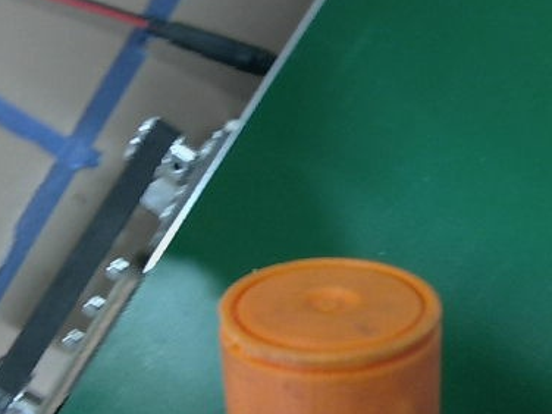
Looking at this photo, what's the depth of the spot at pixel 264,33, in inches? 11.0 in
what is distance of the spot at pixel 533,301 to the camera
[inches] 9.0 in
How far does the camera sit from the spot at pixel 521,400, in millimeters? 234 mm
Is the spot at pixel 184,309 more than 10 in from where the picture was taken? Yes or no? No
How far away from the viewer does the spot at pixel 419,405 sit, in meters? 0.133 m
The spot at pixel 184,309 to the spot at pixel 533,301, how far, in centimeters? 11.7 cm
